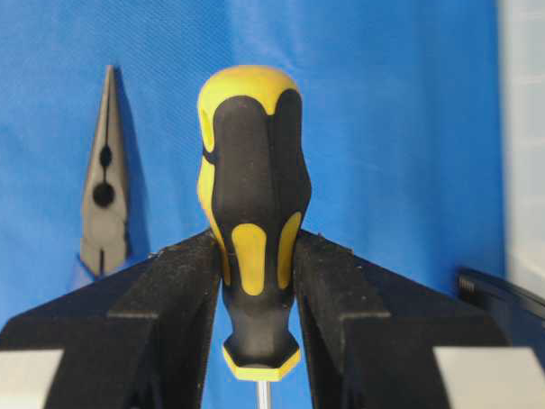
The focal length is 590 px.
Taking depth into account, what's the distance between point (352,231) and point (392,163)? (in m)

0.030 m.

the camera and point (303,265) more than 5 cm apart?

Yes.

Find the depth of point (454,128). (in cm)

22.3 cm.

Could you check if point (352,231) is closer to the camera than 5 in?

No.

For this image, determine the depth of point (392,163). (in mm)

225 mm.

